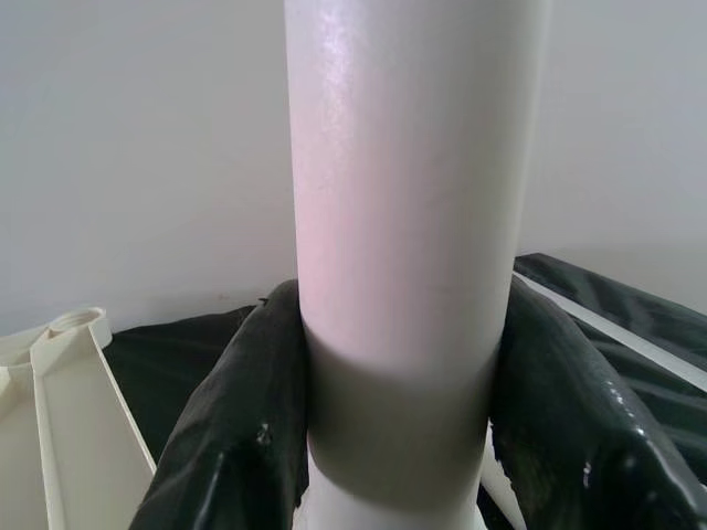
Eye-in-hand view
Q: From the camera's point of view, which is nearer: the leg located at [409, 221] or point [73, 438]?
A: leg located at [409, 221]
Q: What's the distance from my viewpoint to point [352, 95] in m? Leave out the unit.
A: 0.059
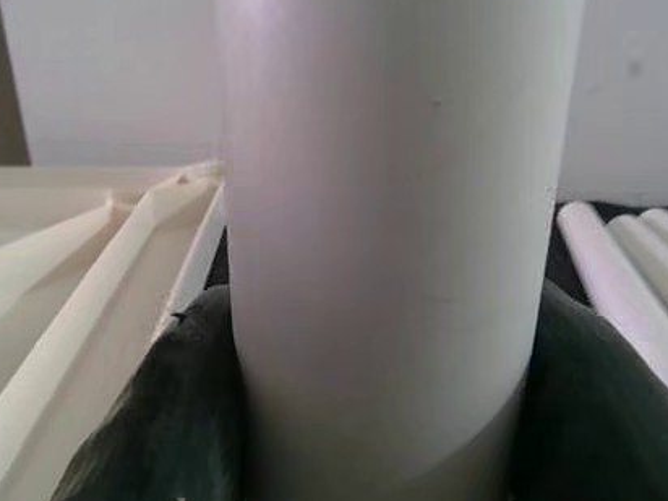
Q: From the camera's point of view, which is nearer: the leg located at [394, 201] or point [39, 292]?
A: leg located at [394, 201]
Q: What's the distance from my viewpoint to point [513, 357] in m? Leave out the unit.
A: 0.069
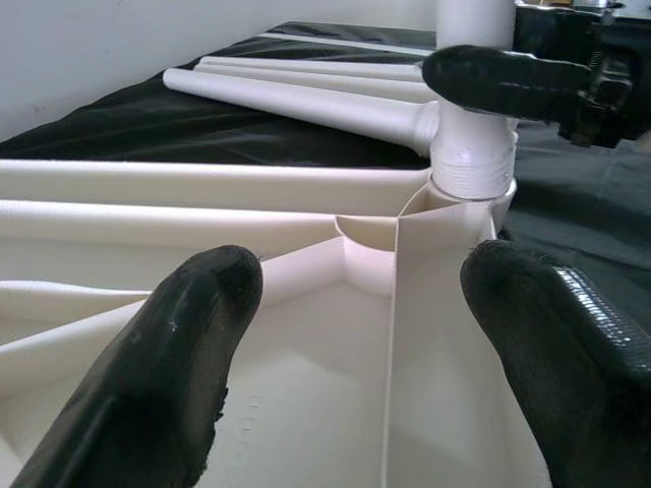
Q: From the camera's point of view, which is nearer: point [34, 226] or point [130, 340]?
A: point [130, 340]
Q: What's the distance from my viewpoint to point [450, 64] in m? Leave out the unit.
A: 0.184
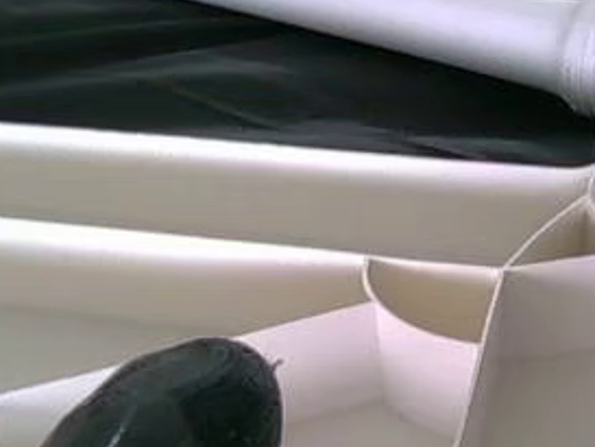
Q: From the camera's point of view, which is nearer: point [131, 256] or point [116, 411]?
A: point [116, 411]
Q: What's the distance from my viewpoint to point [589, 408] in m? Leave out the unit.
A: 0.222
